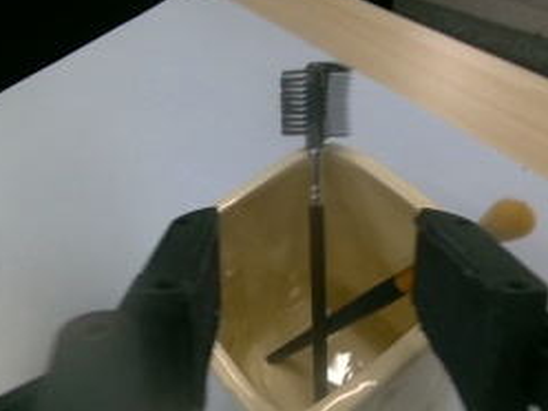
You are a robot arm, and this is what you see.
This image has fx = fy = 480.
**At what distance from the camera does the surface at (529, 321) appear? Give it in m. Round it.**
0.07 metres

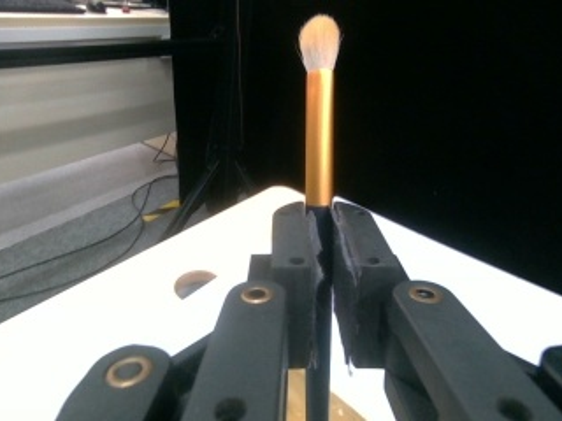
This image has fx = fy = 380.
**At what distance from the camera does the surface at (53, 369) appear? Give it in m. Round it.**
0.30 metres

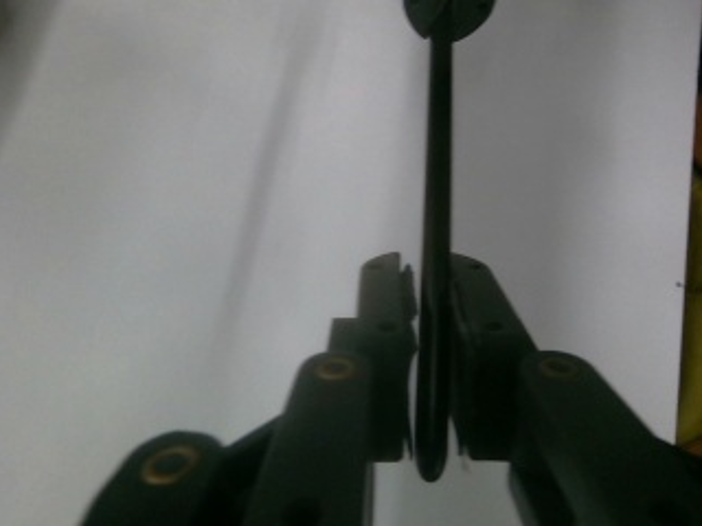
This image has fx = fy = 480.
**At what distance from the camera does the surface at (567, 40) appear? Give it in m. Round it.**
0.20 metres

